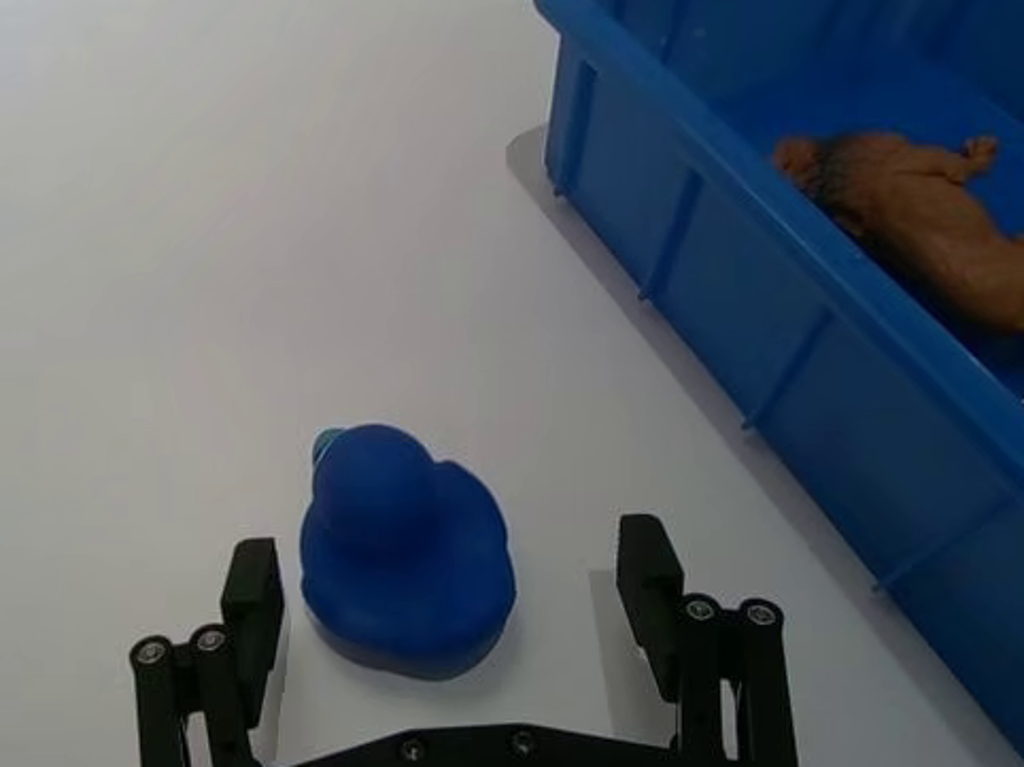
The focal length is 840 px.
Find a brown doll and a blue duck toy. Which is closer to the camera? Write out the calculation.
Brown doll: pixel (897, 194), depth ≈ 22.8 cm
Blue duck toy: pixel (411, 587), depth ≈ 16.6 cm
Compare the depths: 16.6 < 22.8
Closer: blue duck toy
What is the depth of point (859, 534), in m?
0.195
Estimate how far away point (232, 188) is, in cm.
27.3
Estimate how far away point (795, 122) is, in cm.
28.2
